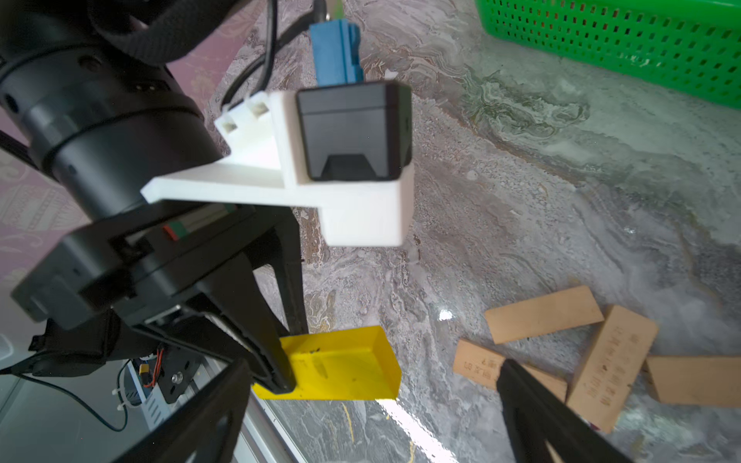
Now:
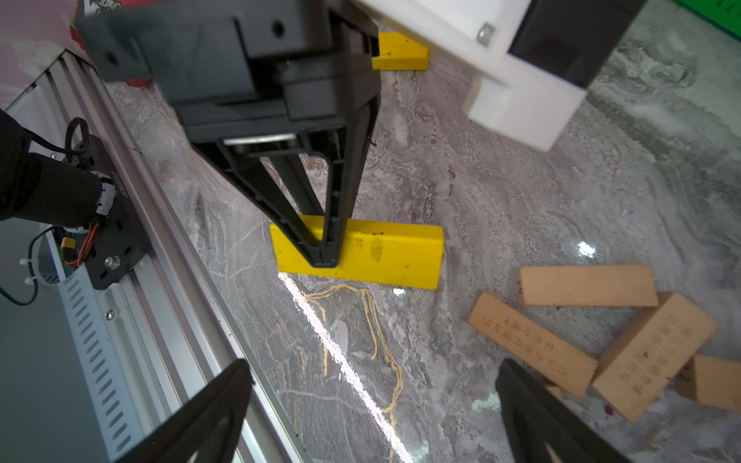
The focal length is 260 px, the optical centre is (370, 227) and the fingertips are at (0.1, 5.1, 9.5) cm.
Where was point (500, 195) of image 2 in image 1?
[458, 249]
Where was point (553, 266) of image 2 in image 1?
[510, 304]
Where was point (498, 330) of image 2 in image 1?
[479, 372]
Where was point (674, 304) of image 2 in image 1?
[616, 316]
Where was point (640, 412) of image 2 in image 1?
[615, 423]
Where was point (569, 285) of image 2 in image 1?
[526, 318]
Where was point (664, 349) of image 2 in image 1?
[618, 359]
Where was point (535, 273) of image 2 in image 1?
[497, 313]
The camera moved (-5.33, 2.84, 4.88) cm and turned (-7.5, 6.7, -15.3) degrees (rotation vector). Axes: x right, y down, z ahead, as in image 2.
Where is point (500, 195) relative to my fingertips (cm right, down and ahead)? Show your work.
Same point in image 1: (458, 249)
Lens distortion: small
With the camera's turn undone = (458, 249) rotated by (7.5, -6.7, 15.3) degrees = (421, 233)
Parallax in x = 421 - 500 = -79 px
Pixels from centre = 421 - 370 = 51 px
Depth = (focal length · move right - pixels from centre · move ahead) / parallax = (260 · (-5.33) - 51 · 4.88) / (-79) = (-1385.8 - 248.88) / (-79) = -1634.68 / (-79) = 20.7 cm
Right of the camera ≈ 10.3 cm
Down from the camera ≈ -2.4 cm
Offset = (right, down, depth) - fingertips = (10.3, -2.4, 20.7) - (0.1, 5.1, 9.5) = (10.2, -7.5, 11.2) cm
Between the fingers? no
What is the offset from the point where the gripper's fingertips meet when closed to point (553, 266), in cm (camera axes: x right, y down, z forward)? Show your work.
Same point in image 1: (510, 304)
Lens distortion: small
With the camera's turn undone = (510, 304) rotated by (7.5, -6.7, 15.3) degrees = (451, 293)
Parallax in x = 451 - 553 = -102 px
Pixels from centre = 451 - 370 = 81 px
Depth = (focal length · move right - pixels from centre · move ahead) / parallax = (260 · (-5.33) - 81 · 4.88) / (-102) = (-1385.8 - 395.28) / (-102) = -1781.08 / (-102) = 17.5 cm
Right of the camera = (x - centre x) · depth / focal length = (553 - 370) · 17.5 / 260 = 12.3 cm
Down from the camera = (y - centre y) · depth / focal length = (266 - 227) · 17.5 / 260 = 2.6 cm
Offset = (right, down, depth) - fingertips = (12.3, 2.6, 17.5) - (0.1, 5.1, 9.5) = (12.2, -2.5, 8.0) cm
Between the fingers? no
